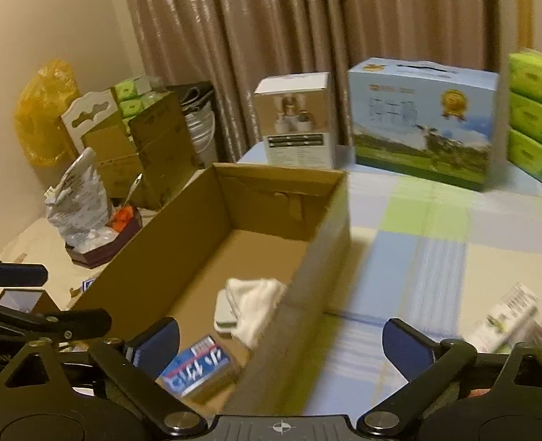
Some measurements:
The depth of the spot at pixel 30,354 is 6.7 centimeters.
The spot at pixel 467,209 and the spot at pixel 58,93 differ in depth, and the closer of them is the spot at pixel 467,209.
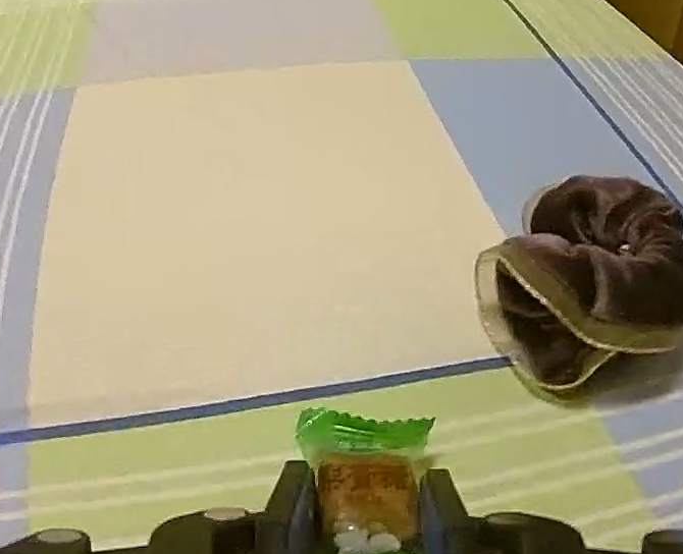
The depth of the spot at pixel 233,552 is 10.4 centimeters.
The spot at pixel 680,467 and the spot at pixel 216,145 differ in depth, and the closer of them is the spot at pixel 680,467.
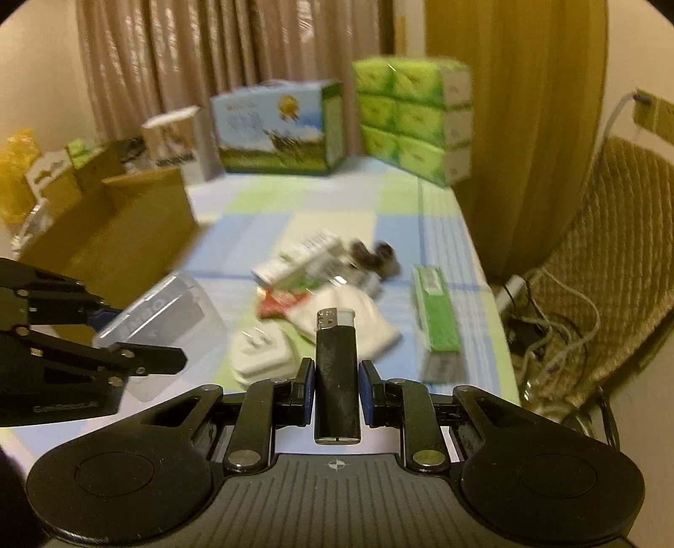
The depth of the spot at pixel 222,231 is 53.0 centimeters.
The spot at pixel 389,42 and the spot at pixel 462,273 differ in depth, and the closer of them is the spot at pixel 462,273.
